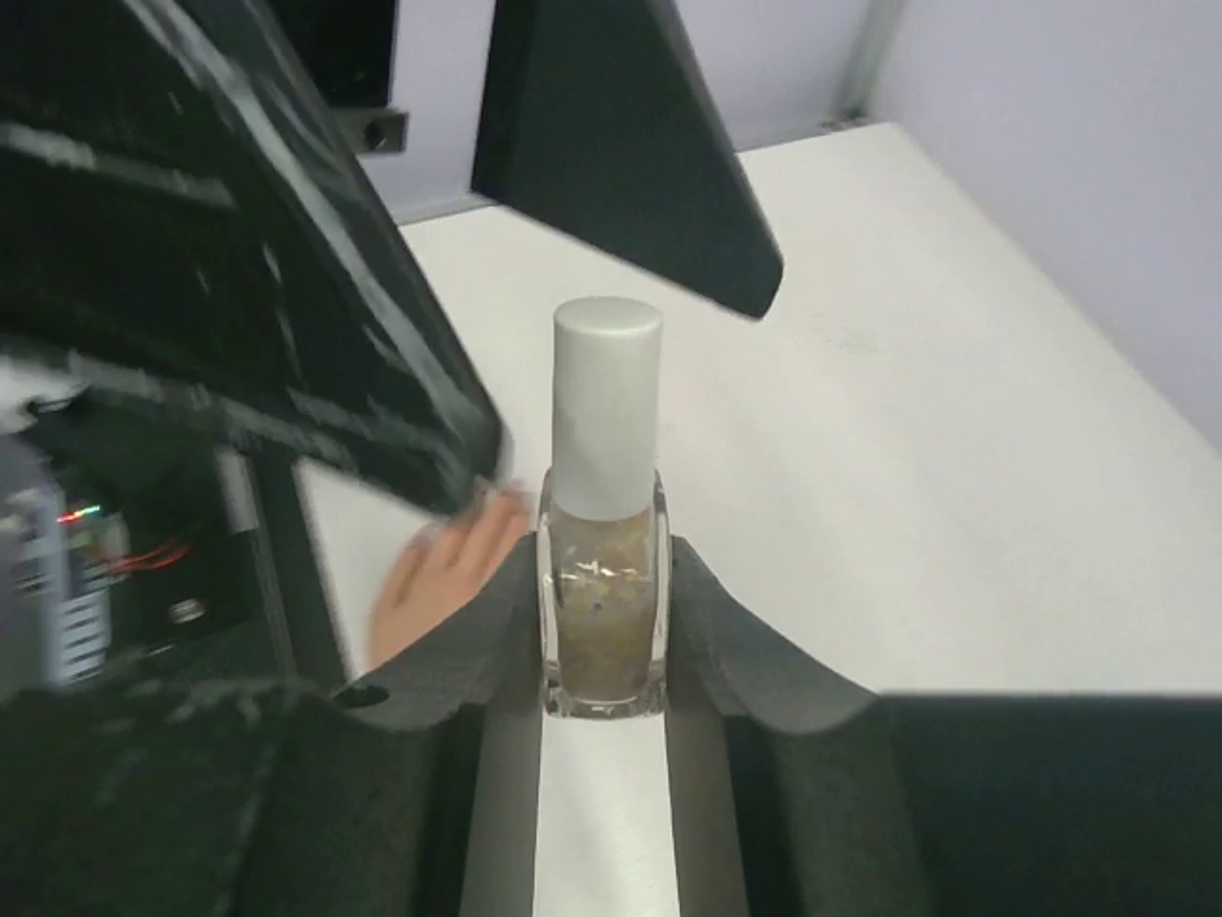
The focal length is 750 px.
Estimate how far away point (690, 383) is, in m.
0.61
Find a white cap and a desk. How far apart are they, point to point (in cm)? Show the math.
White cap: at (610, 392), depth ≈ 10.5 cm
Desk: at (917, 438), depth ≈ 60.4 cm
Difference in the image plane ≈ 24.8 cm
Depth difference = 60.4 - 10.5 = 49.9 cm
Total distance = sqrt(difference in the image plane^2 + depth difference^2) = sqrt(24.8^2 + 49.9^2) = 55.7 cm
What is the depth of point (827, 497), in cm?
56.6
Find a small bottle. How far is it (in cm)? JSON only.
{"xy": [604, 591], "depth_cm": 11.1}
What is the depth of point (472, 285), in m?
0.65
